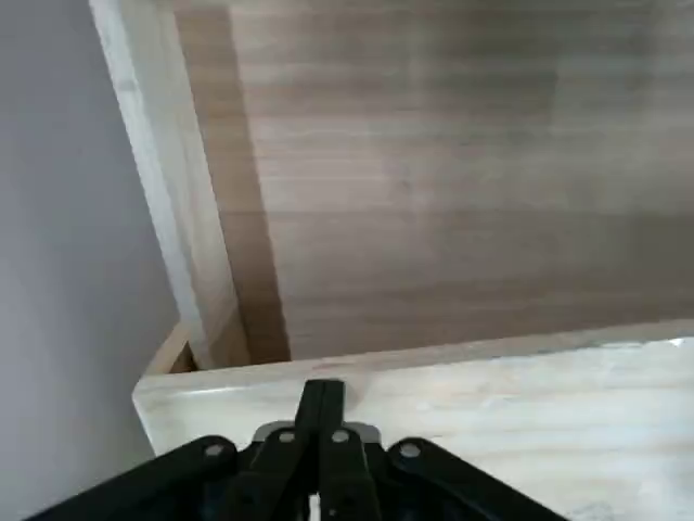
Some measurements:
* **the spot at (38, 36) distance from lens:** 11.6 in
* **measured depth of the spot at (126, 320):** 15.3 in
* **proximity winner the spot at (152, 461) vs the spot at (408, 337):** The spot at (152, 461)
